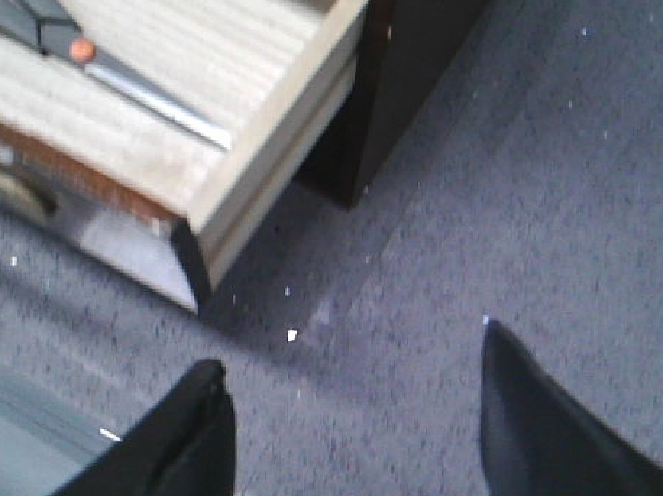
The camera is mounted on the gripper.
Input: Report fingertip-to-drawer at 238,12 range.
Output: Around 257 millimetres
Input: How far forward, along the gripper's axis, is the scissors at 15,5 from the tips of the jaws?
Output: Around 226 millimetres
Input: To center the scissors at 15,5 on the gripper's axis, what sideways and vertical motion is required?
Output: Left: 150 millimetres; up: 45 millimetres
